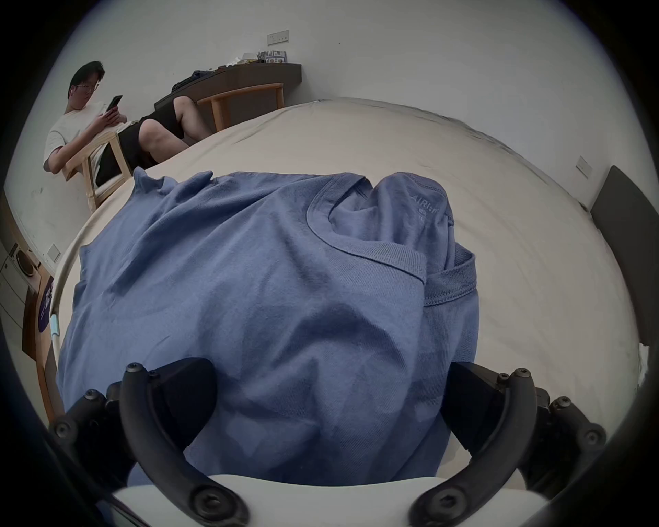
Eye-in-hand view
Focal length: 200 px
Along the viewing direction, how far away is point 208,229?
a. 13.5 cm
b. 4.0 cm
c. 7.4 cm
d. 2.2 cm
a.

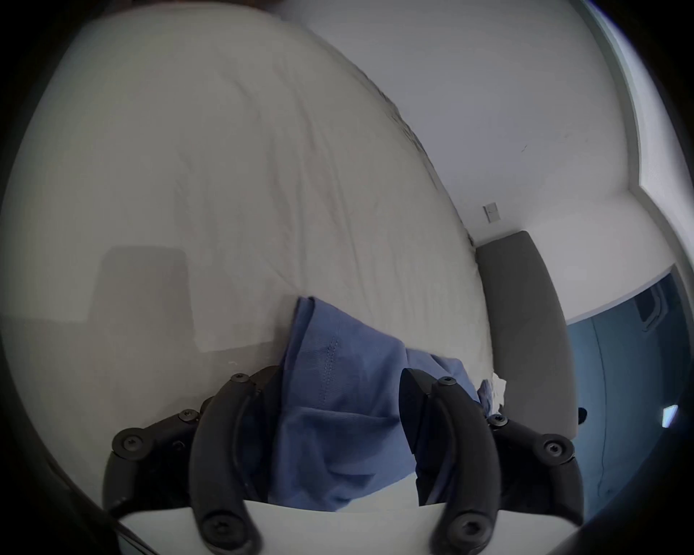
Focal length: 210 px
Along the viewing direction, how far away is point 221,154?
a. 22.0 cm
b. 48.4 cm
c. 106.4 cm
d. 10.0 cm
d.

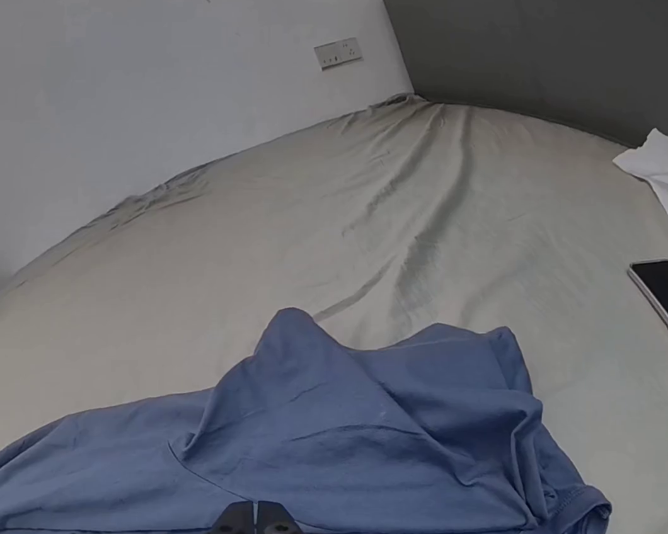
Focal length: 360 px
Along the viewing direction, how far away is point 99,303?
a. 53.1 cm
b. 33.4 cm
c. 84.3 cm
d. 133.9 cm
a.

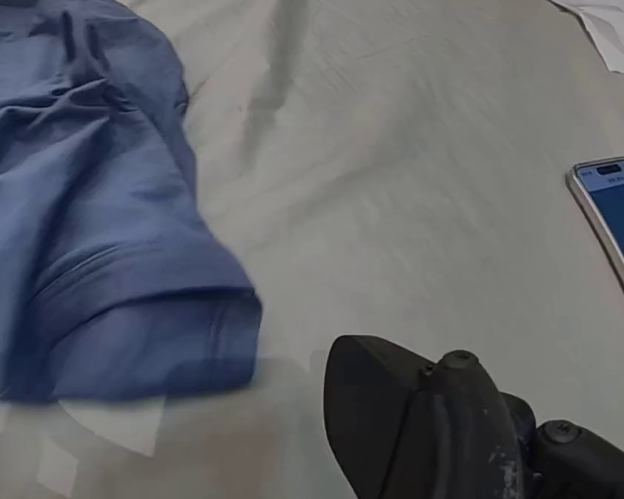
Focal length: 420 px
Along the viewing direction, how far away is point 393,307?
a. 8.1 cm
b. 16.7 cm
b.

